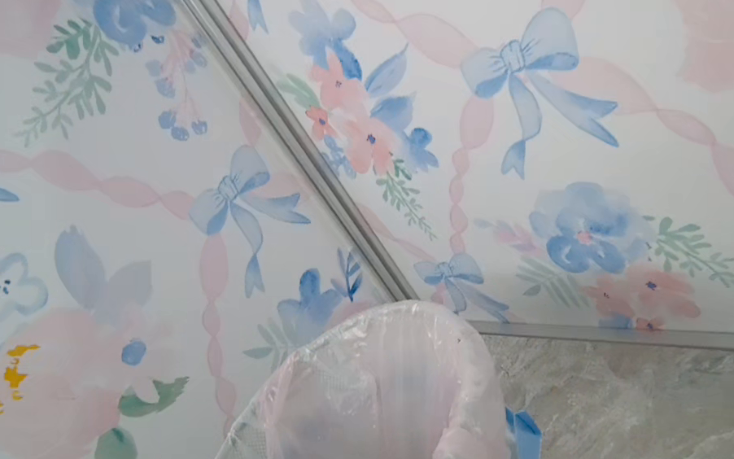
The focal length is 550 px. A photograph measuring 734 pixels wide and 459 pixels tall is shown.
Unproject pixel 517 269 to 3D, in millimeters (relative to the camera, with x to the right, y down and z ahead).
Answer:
(226, 57, 787)

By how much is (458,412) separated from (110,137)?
1.921 ft

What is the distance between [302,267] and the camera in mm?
902

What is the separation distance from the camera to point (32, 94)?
2.279 ft

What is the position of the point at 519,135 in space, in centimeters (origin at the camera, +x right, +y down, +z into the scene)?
(18.5, -10.4, 64.4)

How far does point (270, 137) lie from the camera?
0.889m

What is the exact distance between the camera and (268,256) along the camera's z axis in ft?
2.836

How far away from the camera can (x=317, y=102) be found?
0.840m

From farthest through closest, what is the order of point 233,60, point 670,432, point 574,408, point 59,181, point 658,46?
point 233,60
point 59,181
point 574,408
point 670,432
point 658,46

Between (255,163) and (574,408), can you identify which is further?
(255,163)

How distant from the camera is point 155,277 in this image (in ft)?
2.486

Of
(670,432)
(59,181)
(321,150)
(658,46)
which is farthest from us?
(321,150)

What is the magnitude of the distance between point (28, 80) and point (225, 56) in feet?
0.814

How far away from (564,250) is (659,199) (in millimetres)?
156

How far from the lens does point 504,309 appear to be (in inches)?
34.10

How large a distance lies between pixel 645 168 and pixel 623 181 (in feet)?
0.100

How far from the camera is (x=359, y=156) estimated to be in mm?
859

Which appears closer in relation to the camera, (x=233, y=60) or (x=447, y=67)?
(x=447, y=67)

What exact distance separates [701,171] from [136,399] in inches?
27.87

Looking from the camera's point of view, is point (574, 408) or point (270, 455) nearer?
point (270, 455)

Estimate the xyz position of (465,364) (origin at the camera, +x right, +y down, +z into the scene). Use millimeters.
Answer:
(72, 91, 382)

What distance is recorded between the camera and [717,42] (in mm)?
451

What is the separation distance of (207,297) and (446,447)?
0.535 m
